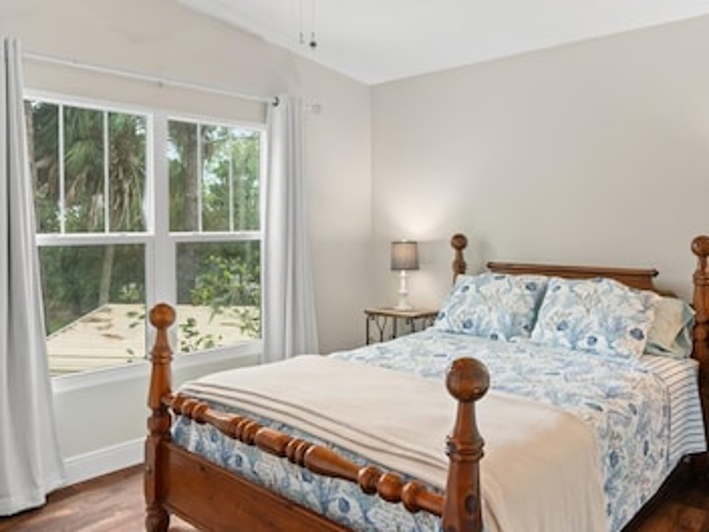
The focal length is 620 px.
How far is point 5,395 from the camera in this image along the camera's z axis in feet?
9.75

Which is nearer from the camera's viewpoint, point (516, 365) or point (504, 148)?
point (516, 365)

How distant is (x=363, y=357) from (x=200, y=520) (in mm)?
1040

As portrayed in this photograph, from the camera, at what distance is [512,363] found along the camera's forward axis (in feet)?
9.53

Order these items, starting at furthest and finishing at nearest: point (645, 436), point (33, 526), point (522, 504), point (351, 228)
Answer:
point (351, 228) > point (33, 526) > point (645, 436) > point (522, 504)

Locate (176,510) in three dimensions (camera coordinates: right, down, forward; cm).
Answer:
(-72, 100, 264)

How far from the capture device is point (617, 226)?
3604mm

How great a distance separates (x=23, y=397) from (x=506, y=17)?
126 inches

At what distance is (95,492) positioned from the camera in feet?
10.7

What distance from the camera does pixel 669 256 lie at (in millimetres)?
3397

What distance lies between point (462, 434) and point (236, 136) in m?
2.98

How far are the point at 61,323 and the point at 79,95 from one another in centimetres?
121

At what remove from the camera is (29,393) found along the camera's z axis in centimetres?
305

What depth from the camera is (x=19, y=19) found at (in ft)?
10.0

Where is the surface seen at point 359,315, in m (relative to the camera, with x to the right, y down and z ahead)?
(0.05, 0.38, 4.88)

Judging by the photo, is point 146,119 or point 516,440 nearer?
point 516,440

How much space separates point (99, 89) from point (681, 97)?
3.17 metres

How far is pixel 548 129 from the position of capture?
3.87 meters

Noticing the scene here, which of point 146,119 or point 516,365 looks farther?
point 146,119

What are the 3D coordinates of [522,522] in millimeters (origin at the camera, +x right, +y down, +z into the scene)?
(466, 703, 1725)

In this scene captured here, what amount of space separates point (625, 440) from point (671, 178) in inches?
68.4

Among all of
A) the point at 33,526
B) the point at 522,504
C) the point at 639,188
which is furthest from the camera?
the point at 639,188

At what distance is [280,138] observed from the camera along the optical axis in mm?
4078
